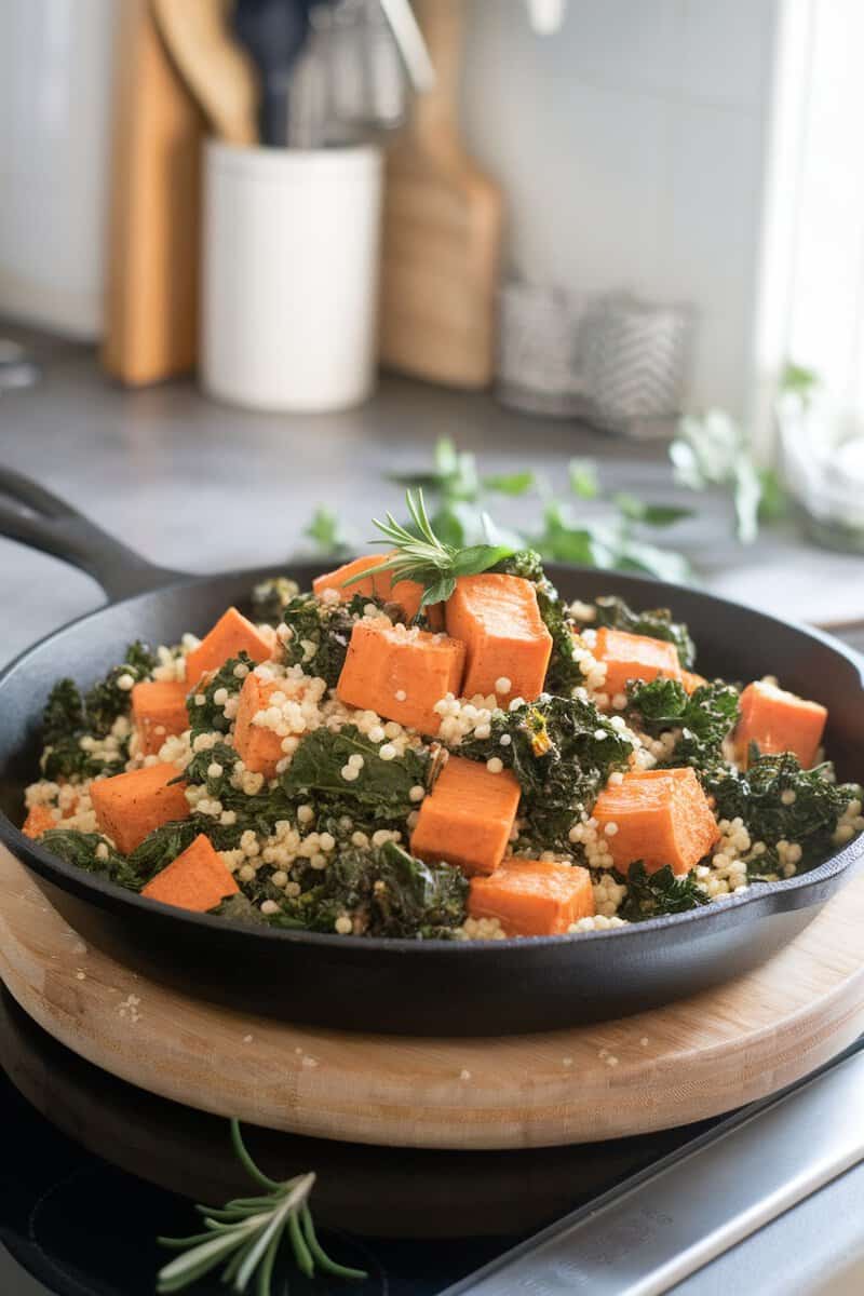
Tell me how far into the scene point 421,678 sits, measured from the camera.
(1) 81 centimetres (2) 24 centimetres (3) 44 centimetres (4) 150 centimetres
(1) 81 centimetres
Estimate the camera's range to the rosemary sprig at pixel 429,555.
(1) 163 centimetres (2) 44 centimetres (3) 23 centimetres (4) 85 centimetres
(4) 85 centimetres
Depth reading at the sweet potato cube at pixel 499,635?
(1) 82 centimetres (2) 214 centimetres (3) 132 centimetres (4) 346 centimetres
(1) 82 centimetres
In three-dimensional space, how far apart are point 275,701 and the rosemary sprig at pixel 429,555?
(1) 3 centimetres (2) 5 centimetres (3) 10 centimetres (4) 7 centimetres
(4) 7 centimetres
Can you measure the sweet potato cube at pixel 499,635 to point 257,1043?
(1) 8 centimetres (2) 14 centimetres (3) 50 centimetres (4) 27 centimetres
(2) 14 centimetres
